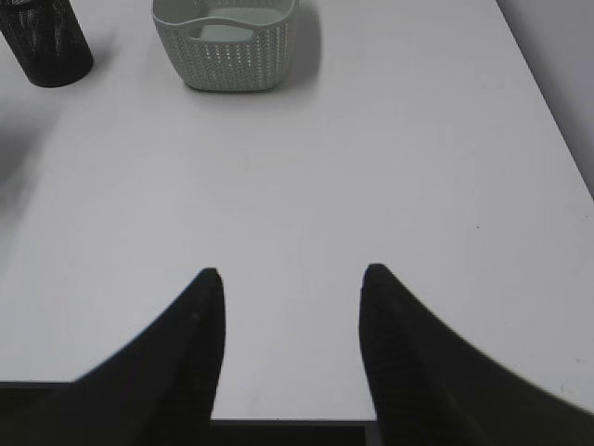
Operator: camera to the point at (111, 239) longer than camera to the point at (23, 161)? True or false?
Robot: False
Operator: Where along the depth axis is the point at (331, 329), counting from the camera, in cm? No need to be exact. Say it as you would aloud.
Robot: Thirty-three centimetres
Operator: Based on this photo, what's the distance between the point at (23, 161) and the point at (329, 413), in cm? No need to be exact. Say it as you would aloud.
Robot: Thirty-seven centimetres
Operator: The point at (408, 89) is how far from the camera, in cm? No need to be exact. Say it as you would aloud.
Robot: Fifty-one centimetres
Operator: Say the depth of the point at (83, 58). In cm, please. No need to be exact. Say it as you would aloud.
Robot: Fifty-four centimetres
Operator: Determine whether the point at (329, 413) or the point at (263, 226) is closer to the camera.
Robot: The point at (329, 413)
Operator: Find the real distance, not the image one, between the point at (83, 58) and the point at (408, 89). In cm, please. No need to be exact. Say it as you would aloud.
Robot: Thirty-eight centimetres
